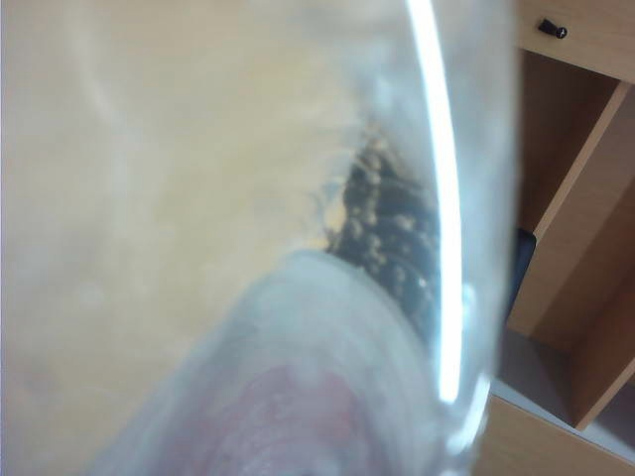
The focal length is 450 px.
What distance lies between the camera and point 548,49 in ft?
3.658

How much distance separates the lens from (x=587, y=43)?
3.517 feet

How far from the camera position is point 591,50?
3.520ft
